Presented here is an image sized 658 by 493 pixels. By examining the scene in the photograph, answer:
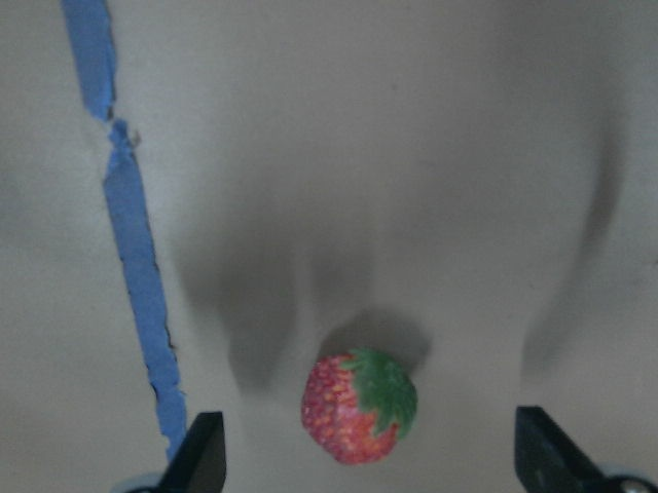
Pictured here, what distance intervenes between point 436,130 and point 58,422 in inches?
5.90

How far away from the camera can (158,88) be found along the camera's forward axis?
108mm

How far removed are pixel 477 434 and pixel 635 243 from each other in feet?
0.280

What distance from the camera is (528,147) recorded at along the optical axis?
4.75 inches

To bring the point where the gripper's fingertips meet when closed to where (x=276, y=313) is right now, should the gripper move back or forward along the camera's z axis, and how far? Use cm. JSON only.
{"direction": "back", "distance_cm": 1.9}

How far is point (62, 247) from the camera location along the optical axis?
126 millimetres

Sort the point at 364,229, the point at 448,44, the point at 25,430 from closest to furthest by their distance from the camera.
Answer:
1. the point at 448,44
2. the point at 364,229
3. the point at 25,430

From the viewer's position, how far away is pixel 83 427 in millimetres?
159

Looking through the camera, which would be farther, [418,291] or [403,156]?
[418,291]

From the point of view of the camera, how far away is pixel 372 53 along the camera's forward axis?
107mm

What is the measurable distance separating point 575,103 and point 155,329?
128 mm

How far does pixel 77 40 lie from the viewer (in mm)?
102

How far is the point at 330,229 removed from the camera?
0.129 metres

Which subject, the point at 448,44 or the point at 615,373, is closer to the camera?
the point at 448,44

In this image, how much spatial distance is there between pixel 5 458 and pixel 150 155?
12.7cm

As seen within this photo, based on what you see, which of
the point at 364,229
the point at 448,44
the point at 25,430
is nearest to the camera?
the point at 448,44

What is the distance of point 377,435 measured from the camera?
0.129 m

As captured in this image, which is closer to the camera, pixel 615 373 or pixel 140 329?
pixel 140 329

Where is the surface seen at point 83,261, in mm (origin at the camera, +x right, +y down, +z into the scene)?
(-66, 4, 128)

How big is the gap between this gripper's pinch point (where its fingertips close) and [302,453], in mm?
30

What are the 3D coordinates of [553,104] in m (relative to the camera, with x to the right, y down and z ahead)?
(0.054, -0.035, 0.116)

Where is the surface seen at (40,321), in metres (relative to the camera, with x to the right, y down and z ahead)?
(-0.083, 0.021, 0.137)

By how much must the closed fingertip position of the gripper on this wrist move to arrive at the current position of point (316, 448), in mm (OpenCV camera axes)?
(-17, 14, 11)

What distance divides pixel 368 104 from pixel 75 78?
0.066 meters

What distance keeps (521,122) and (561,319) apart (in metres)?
0.067

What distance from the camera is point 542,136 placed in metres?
0.120

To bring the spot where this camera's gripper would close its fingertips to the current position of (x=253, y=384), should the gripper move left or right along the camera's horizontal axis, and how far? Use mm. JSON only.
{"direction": "left", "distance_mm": 37}
